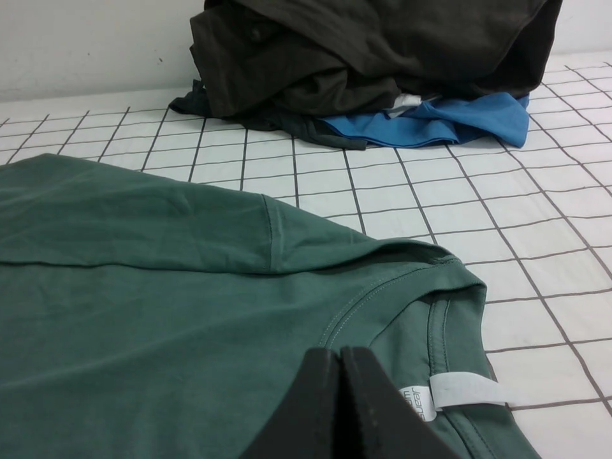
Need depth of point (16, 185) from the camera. I'd say 51.5 cm.
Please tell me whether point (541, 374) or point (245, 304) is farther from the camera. Point (245, 304) is further.
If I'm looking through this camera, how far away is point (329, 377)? Estimated at 9.4 cm.
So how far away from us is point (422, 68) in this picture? Roughly 60.7 cm from the viewpoint.
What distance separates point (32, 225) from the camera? I'd say 44.9 cm.
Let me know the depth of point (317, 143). Looks like 60.4 cm.
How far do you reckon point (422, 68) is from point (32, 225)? Around 40.4 cm.
